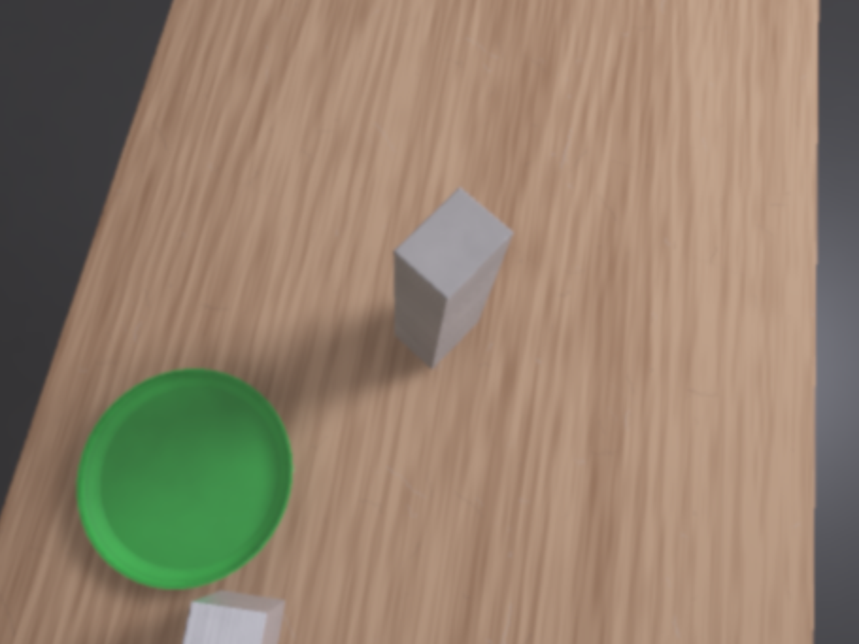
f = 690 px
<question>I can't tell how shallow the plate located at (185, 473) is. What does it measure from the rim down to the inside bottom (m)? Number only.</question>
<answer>0.010</answer>
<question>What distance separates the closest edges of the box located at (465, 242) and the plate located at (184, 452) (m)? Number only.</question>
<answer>0.101</answer>
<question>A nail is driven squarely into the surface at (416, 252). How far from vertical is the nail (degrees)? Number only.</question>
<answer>1</answer>
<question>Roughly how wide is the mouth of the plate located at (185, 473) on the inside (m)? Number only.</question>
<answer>0.143</answer>
